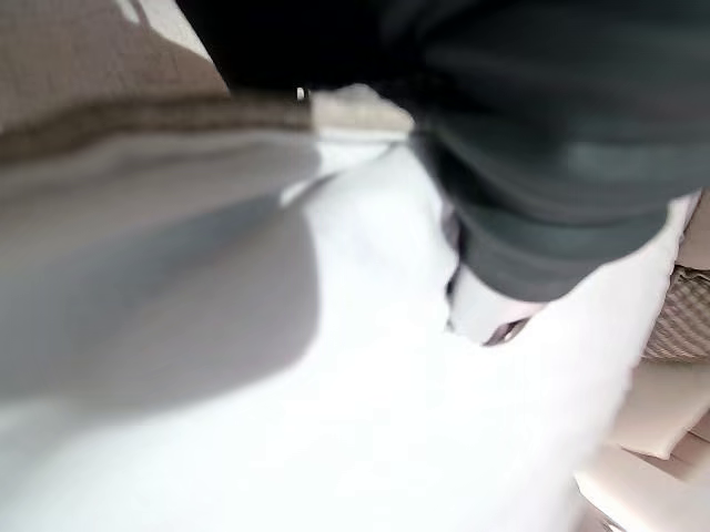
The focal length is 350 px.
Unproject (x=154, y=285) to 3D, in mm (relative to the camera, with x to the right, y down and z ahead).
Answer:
(-53, 0, 89)

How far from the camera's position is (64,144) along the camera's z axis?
7.5cm

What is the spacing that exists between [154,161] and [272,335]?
5.5 cm

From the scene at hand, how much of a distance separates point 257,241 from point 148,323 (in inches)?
1.38

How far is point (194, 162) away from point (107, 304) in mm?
41

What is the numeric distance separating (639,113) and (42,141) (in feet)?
0.46

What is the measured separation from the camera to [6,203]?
0.07m

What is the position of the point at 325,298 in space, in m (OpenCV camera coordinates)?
(-0.012, 0.004, 0.108)

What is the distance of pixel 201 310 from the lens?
95mm

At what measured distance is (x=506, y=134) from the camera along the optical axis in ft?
0.24

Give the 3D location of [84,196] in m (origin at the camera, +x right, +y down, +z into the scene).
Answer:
(-0.062, -0.020, 0.078)

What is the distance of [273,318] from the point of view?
105 mm

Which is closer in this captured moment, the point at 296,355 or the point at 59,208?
the point at 59,208

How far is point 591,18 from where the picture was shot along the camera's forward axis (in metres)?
0.07

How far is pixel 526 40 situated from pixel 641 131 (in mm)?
43

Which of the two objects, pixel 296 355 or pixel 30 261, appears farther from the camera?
pixel 296 355

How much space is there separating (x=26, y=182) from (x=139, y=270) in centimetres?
2.8

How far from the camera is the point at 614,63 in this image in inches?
2.93

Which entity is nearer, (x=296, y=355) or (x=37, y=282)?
(x=37, y=282)

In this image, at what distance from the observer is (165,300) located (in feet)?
0.30

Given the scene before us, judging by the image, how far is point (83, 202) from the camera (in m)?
0.08
